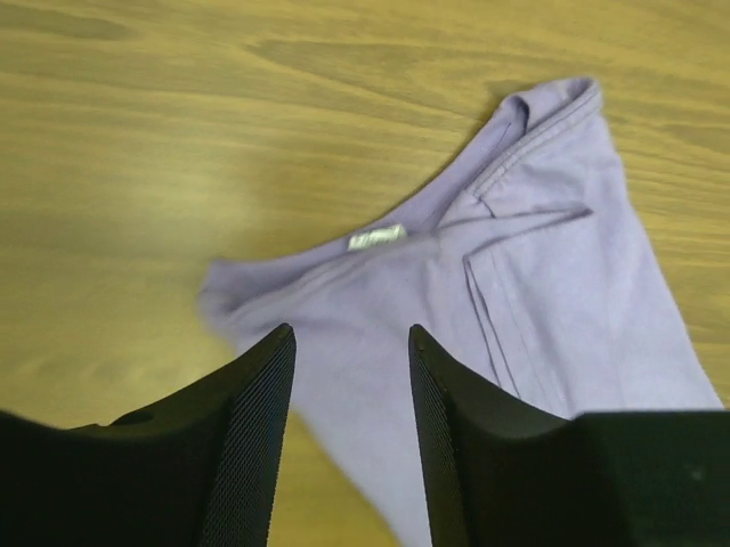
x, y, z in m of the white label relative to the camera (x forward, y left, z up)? (0.239, -0.014, 0.025)
